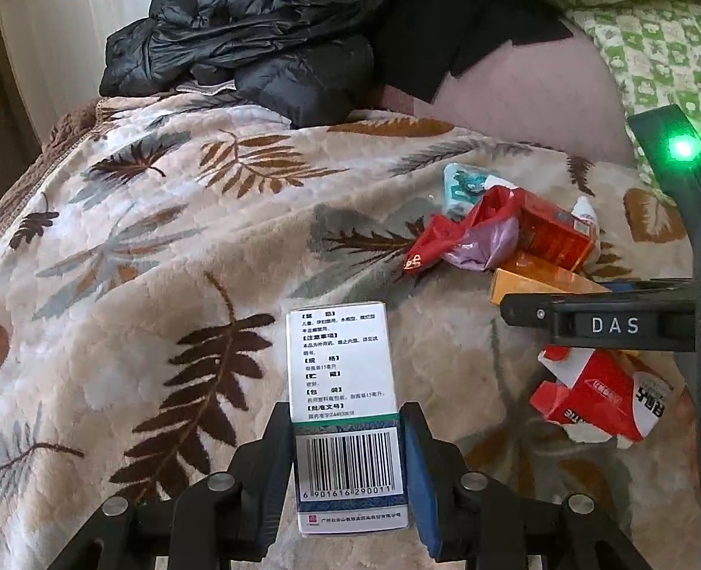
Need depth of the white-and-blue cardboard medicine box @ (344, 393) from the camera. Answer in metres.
about 0.108 metres
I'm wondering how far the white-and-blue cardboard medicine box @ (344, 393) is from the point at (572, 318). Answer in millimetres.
about 100 millimetres
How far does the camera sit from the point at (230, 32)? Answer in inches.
about 14.3 inches
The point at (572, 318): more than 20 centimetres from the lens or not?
no
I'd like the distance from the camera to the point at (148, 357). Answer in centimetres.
about 18.0 centimetres
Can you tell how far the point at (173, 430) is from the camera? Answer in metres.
about 0.164 metres
